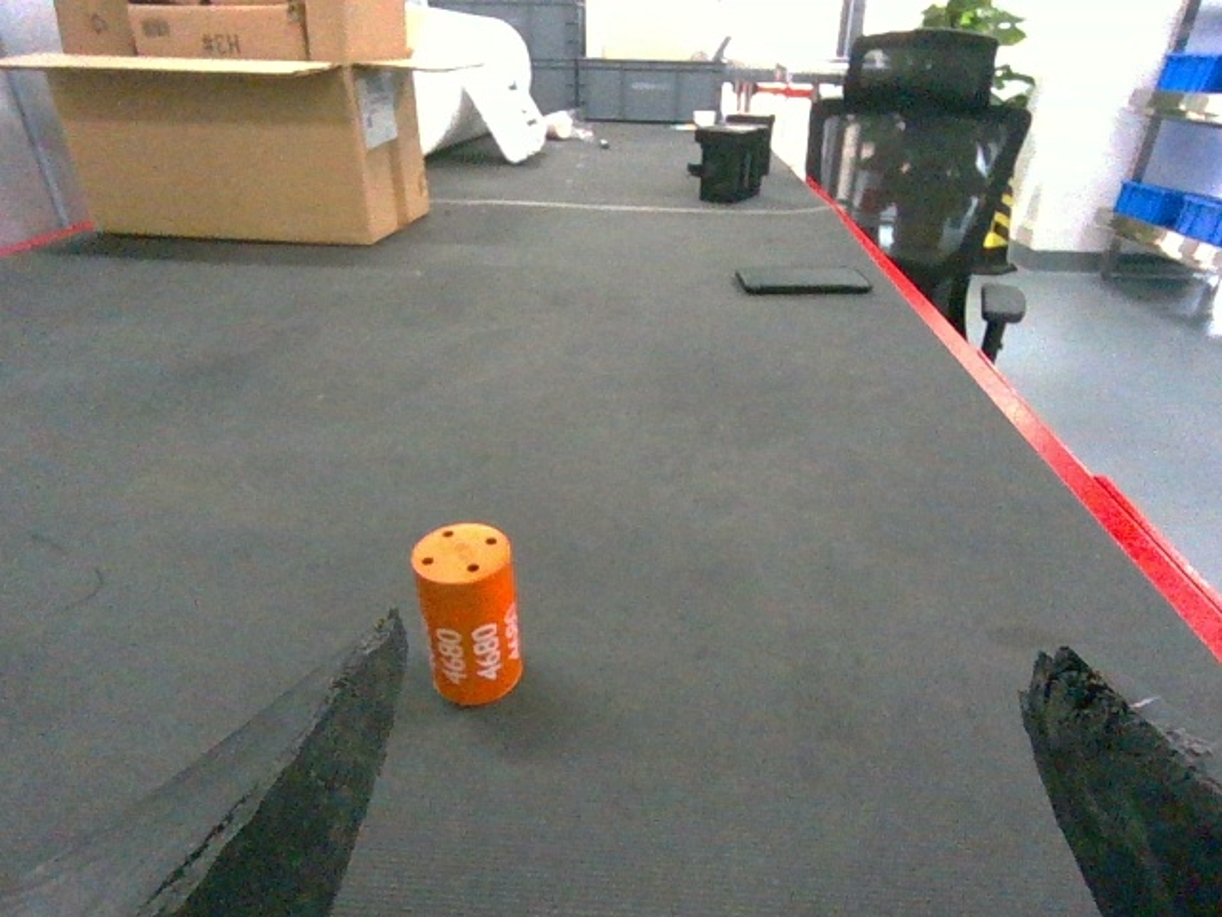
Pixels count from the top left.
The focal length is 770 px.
| the orange cap max extent | 9.0 cm. |
| the orange cap physical width | 4.3 cm. |
